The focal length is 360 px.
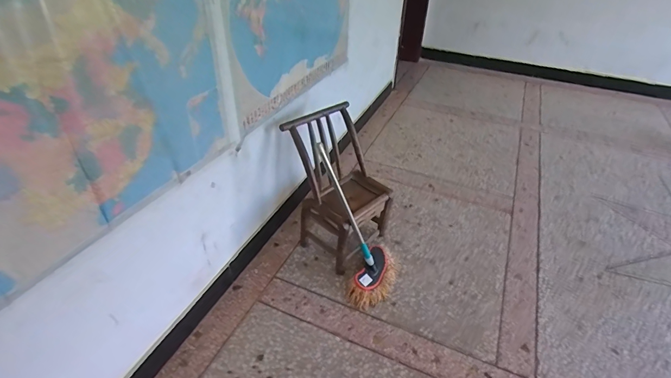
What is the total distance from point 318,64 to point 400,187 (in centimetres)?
88.6

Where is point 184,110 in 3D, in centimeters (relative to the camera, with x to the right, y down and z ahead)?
(-47.1, -24.5, 112.3)

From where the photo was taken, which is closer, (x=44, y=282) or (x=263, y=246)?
(x=44, y=282)

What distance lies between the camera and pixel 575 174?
95.30 inches

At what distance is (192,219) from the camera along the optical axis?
1.291 metres

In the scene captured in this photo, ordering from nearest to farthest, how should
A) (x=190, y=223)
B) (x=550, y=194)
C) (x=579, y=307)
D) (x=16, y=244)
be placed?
(x=16, y=244) → (x=190, y=223) → (x=579, y=307) → (x=550, y=194)

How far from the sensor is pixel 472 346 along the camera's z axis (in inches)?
56.84

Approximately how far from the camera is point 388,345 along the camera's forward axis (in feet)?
4.672

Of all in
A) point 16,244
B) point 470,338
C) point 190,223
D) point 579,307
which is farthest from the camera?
point 579,307

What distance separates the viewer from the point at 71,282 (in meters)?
0.954

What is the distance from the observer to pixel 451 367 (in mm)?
1371

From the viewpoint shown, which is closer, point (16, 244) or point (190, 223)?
point (16, 244)

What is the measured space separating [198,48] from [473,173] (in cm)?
190.8

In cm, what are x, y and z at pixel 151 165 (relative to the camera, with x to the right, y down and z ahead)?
(-53.8, -6.9, 105.0)

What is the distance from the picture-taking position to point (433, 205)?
2124mm

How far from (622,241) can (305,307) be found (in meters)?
1.735

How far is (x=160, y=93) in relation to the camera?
1.025m

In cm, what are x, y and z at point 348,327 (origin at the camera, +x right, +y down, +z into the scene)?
(5.3, 57.1, 148.1)

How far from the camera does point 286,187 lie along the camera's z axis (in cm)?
182.3

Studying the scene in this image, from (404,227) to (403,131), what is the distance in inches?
45.44

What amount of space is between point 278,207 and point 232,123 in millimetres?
584

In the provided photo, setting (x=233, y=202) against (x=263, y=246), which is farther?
(x=263, y=246)

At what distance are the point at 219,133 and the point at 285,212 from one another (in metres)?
0.706
